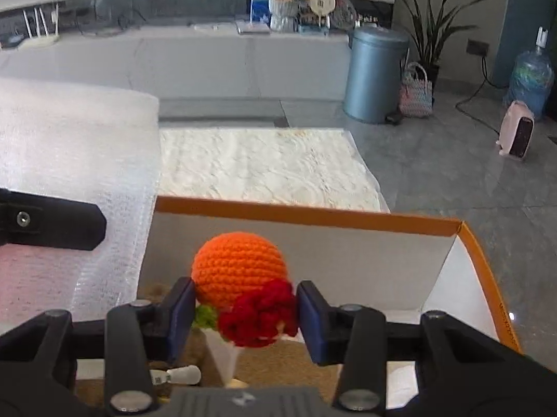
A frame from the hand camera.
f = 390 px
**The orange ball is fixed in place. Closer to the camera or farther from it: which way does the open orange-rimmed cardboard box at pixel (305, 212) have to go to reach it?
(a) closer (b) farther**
(a)

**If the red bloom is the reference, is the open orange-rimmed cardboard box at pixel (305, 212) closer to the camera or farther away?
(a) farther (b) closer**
(a)

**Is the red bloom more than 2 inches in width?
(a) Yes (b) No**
(b)

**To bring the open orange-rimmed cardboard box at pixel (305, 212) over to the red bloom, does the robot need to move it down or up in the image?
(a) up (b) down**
(b)

